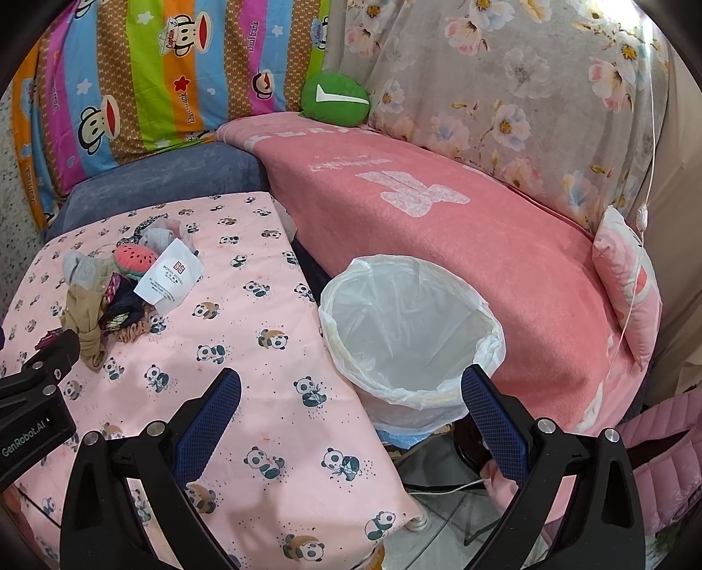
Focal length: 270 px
Can you tell if the pink blanket at column 439, row 219 is closer to the camera than point column 263, row 256?
no
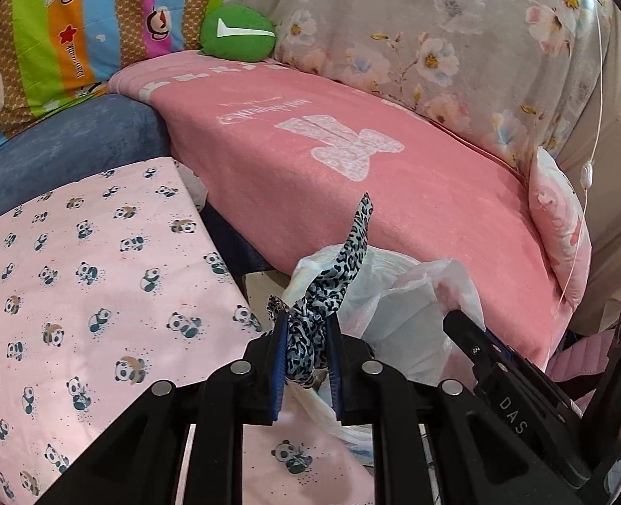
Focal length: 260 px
Can you tell if point column 316, row 187 is closer to the camera than the leopard-print cloth strip at column 339, row 266?
no
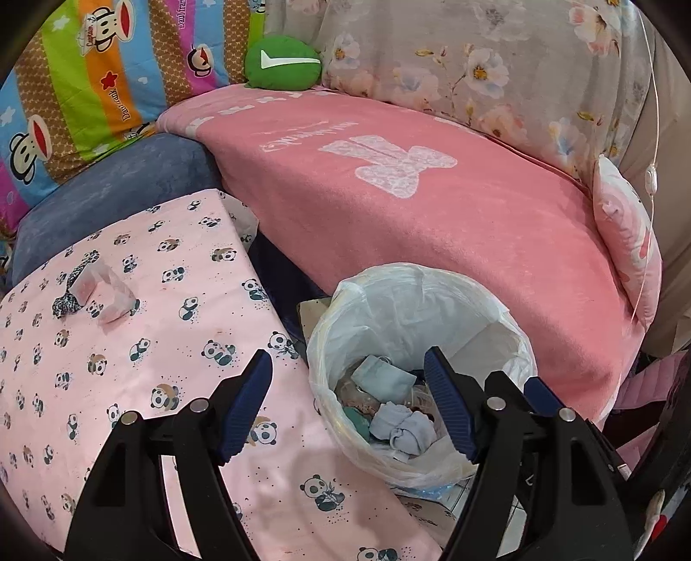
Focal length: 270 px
Can you tell if the soft pink plush blanket at column 432, row 225 is closer to the camera than the round green checkmark cushion at column 281, row 64?
yes
